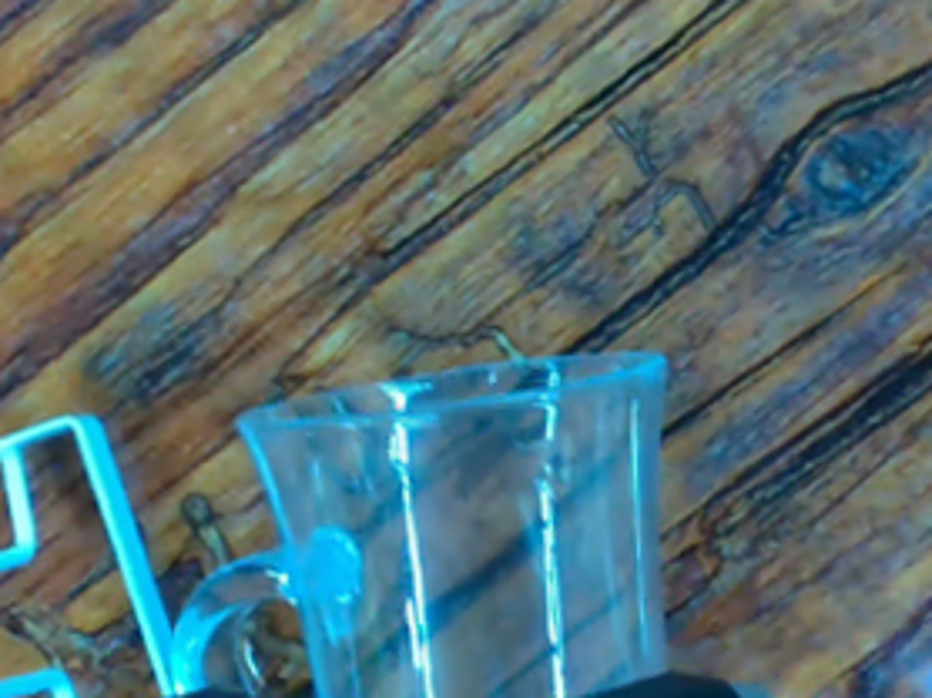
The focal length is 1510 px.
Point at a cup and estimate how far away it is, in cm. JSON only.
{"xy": [464, 568], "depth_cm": 36.1}
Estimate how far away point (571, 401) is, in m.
0.353
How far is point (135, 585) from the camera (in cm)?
36.8
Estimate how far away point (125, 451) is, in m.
0.374
